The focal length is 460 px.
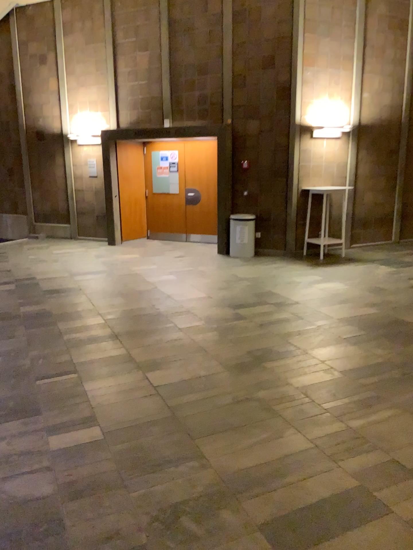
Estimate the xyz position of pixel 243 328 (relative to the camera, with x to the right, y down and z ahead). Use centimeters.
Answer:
(36, 58, 442)

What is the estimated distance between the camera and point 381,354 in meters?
3.79

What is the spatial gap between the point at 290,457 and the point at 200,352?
155cm

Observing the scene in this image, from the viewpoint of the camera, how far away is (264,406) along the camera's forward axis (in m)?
3.00

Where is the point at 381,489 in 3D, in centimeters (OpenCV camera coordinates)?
(84, 106, 220)

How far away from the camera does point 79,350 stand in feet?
12.9

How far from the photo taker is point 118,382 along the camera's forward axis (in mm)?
3340

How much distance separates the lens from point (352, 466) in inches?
93.5

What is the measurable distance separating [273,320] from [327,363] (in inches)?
41.7

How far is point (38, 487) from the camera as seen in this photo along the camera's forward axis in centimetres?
224

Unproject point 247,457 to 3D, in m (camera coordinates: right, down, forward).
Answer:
(0.22, 1.02, 2.46)

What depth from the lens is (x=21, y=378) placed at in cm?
342

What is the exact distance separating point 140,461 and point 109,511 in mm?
372

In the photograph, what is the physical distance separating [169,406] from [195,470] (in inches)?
27.2

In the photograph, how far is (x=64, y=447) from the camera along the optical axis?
2566mm

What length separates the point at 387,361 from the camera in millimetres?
3666

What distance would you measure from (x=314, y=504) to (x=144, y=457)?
909mm
